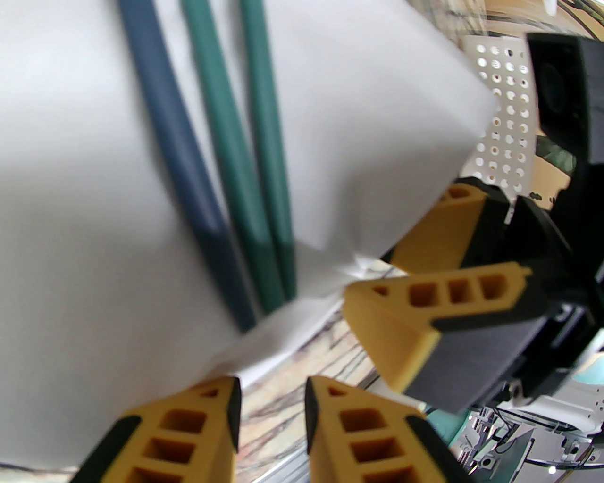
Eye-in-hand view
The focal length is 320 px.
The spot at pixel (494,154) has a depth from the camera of 24.1 cm.
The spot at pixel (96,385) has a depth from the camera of 6.6 cm.
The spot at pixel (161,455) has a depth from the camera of 5.6 cm.
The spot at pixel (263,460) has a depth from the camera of 14.9 cm.
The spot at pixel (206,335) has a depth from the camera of 9.1 cm.
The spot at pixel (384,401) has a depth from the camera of 6.8 cm.
